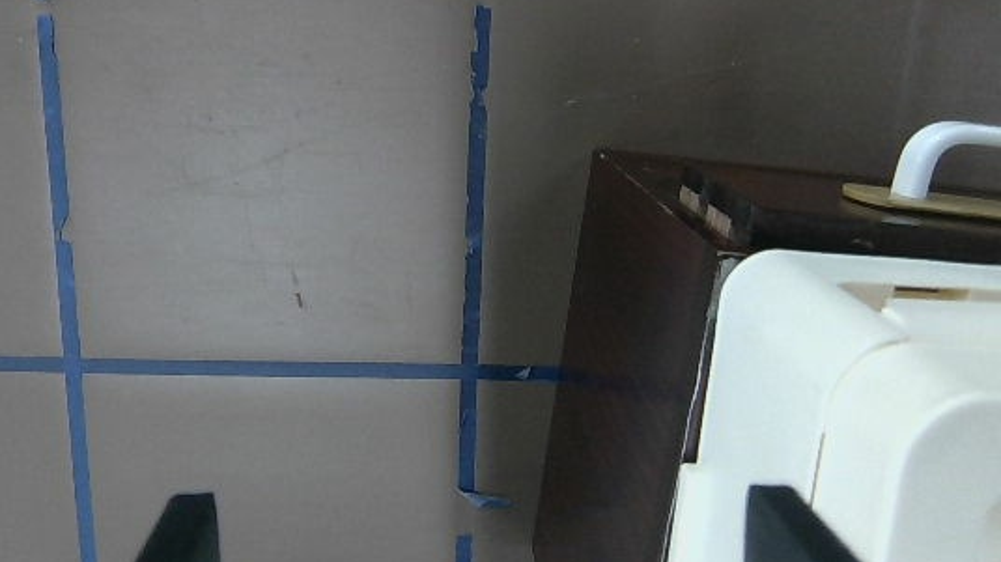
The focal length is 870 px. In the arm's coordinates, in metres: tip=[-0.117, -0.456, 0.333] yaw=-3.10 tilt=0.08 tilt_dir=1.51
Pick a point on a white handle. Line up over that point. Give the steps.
White handle: pixel (936, 139)
Where the gripper would land: (438, 189)
Gap right in the image ~ 0.194 m
Gap up in the image ~ 0.043 m
Image right, in the arm's axes = (cos(yaw), sin(yaw)) = (cos(-3.10), sin(-3.10)) = (-0.999, -0.042)
Image up, in the arm's axes = (-sin(yaw), cos(yaw)) = (0.042, -0.999)
Move = gap right * image right + gap up * image up = 0.194 * (-0.999, -0.042) + 0.043 * (0.042, -0.999) = (-0.192, -0.051) m
New position = tip + move = (-0.117, -0.456) + (-0.192, -0.051) = (-0.309, -0.507) m
Length of the move = sqrt((-0.192)**2 + (-0.051)**2) = 0.199 m
Lined up to begin with (within 0.02 m)? 0.199 >= 0.02, so no
